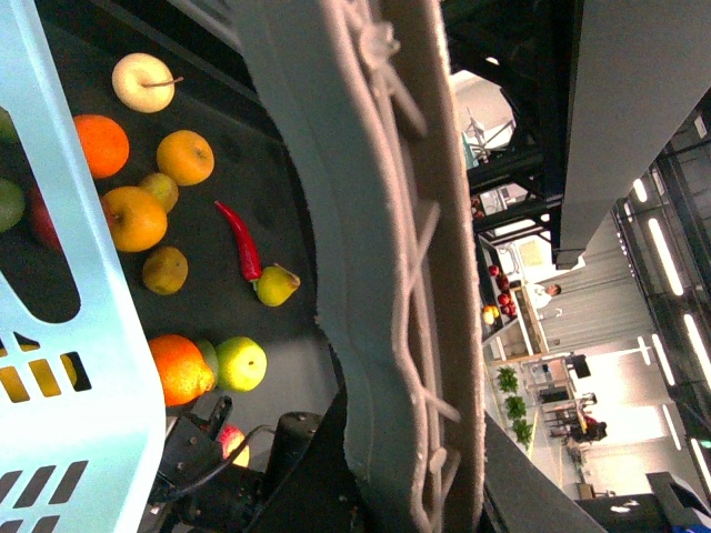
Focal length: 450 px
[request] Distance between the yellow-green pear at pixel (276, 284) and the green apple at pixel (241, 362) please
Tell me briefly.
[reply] Straight line: 18.6 cm.
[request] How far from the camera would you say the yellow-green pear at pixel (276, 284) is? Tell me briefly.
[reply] Roughly 77.6 cm from the viewpoint.
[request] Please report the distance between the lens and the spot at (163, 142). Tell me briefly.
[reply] Depth: 64.2 cm.
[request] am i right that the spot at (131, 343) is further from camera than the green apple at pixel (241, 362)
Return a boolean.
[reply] False
